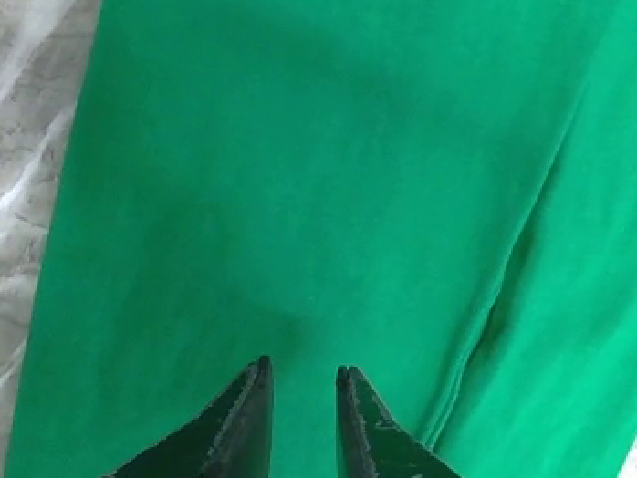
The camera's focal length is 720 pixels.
| the spot at (261,343) depth (from camera) | 17.8 centimetres |
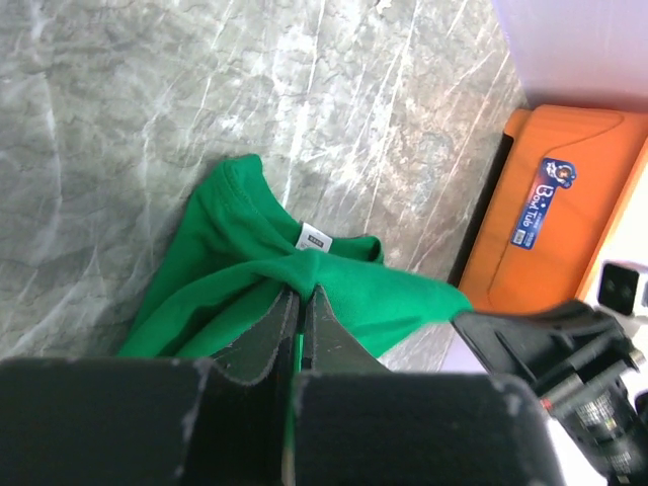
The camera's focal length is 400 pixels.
| the spot at (336,122) depth (from camera) | 25.1 centimetres |
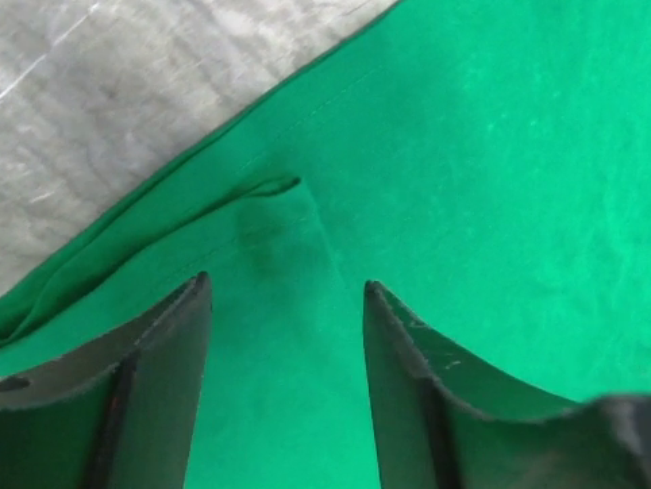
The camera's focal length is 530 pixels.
| the spot at (247,191) depth (from camera) | 18.0 centimetres |
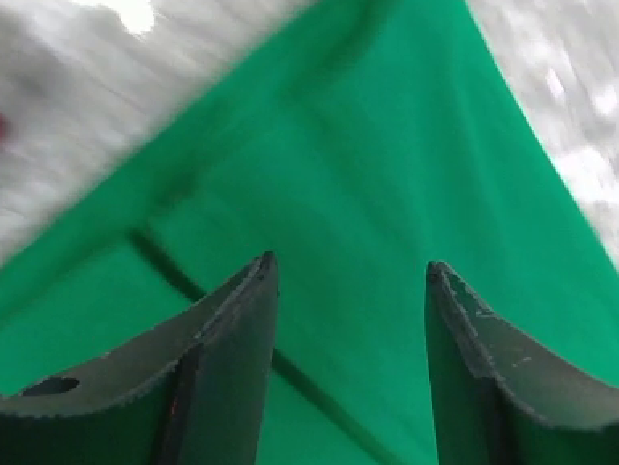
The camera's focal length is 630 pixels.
| the spot at (306,370) depth (from camera) | 21.8 centimetres |
